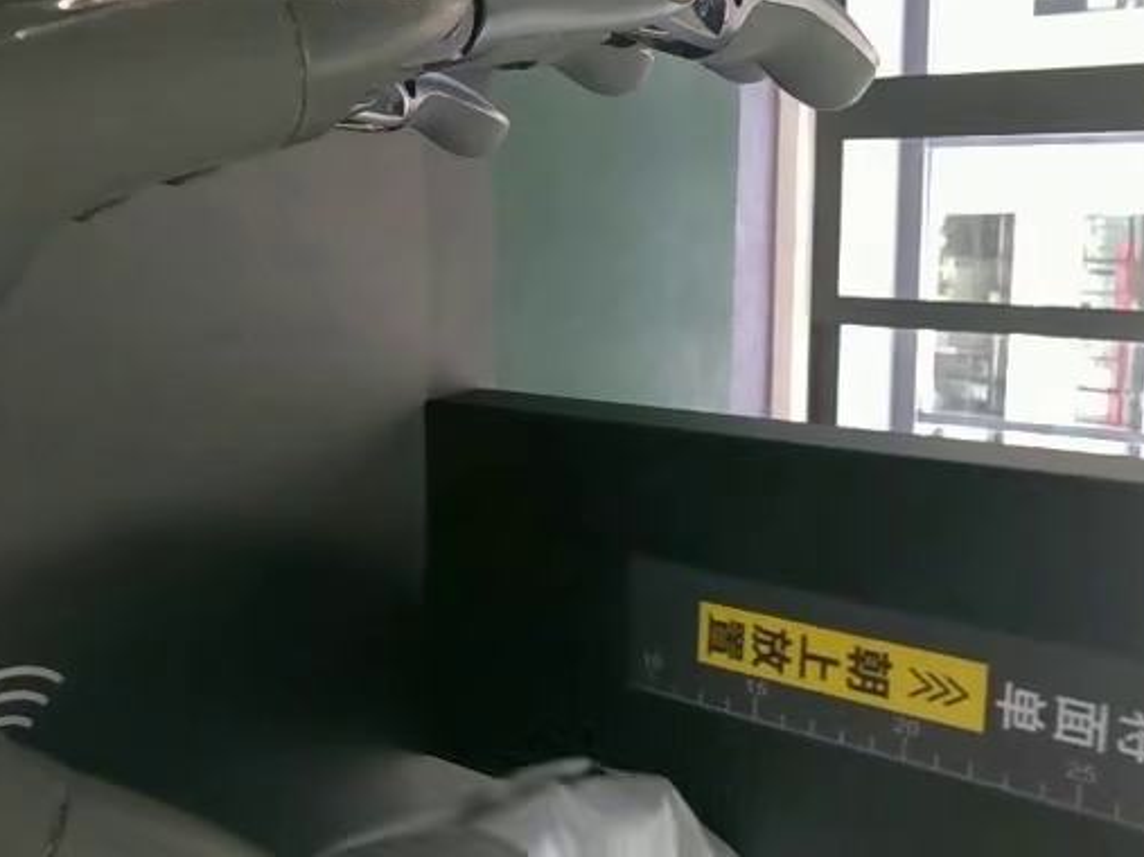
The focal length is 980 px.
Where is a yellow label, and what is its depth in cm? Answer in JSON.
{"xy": [881, 675], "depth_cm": 29.3}
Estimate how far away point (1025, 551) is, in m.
0.27
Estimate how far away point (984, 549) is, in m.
0.28
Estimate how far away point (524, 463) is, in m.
0.36
